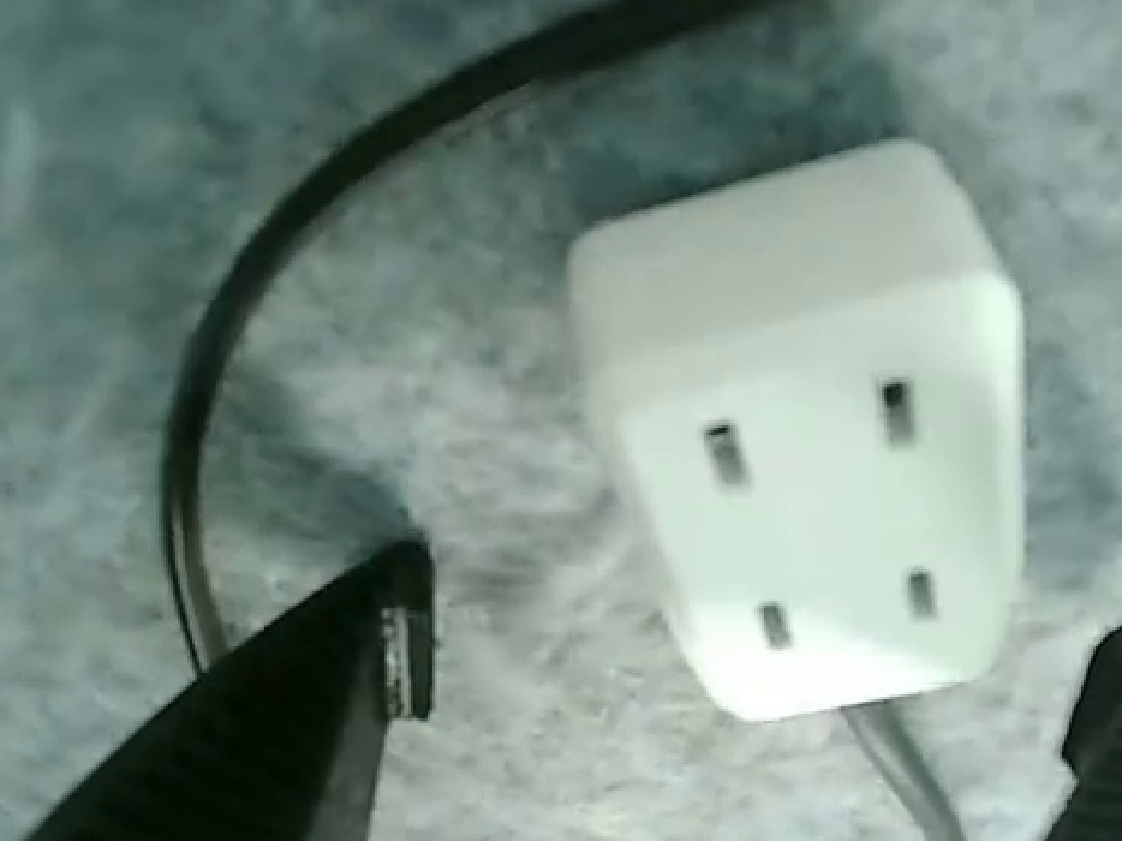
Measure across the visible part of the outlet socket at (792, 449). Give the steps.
Physical span: about 3.2 cm
Edge pixels: (622, 499), (1023, 382)
Span in pixels = sqrt((1023 - 622)^2 + (499 - 382)^2) = 418 px
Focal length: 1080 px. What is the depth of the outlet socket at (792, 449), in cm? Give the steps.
Distance from the camera = focal length * physical span / span in pixels = 1080 * 3.2 / 418 = 8.3 cm
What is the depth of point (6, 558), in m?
0.118
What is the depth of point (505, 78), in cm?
8.3
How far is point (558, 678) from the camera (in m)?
0.127
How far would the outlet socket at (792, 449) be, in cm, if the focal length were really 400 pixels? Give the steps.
Distance from the camera = focal length * physical span / span in pixels = 400 * 3.2 / 418 = 3.1 cm
